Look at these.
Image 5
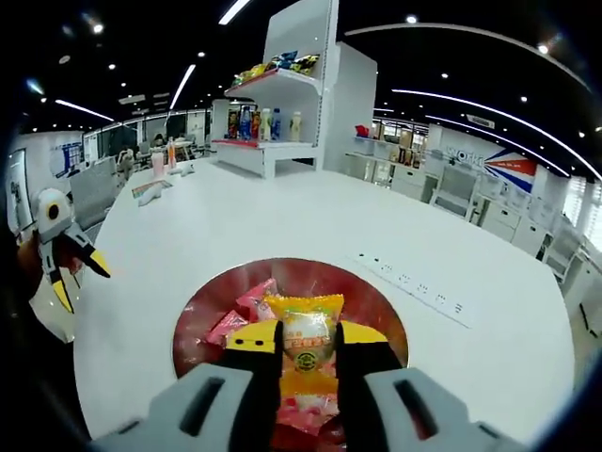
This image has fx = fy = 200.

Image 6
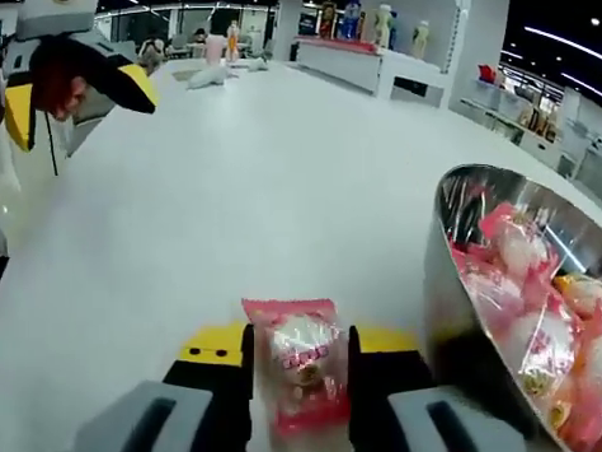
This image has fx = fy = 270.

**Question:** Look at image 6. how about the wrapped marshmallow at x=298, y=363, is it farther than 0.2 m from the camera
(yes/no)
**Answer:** no

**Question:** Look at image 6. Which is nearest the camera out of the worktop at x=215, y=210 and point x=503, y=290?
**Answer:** point x=503, y=290

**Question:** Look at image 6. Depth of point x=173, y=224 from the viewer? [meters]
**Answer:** approximately 0.193 m

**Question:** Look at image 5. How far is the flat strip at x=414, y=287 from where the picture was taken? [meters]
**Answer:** approximately 0.320 m

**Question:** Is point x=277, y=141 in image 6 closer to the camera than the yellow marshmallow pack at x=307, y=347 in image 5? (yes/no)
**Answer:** no

